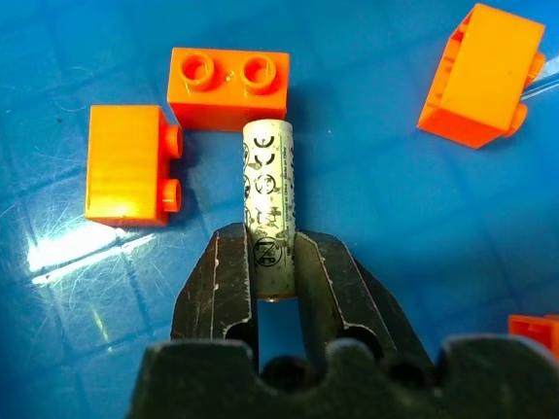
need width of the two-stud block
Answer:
2.2 centimeters.
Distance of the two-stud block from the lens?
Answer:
9.7 centimeters.
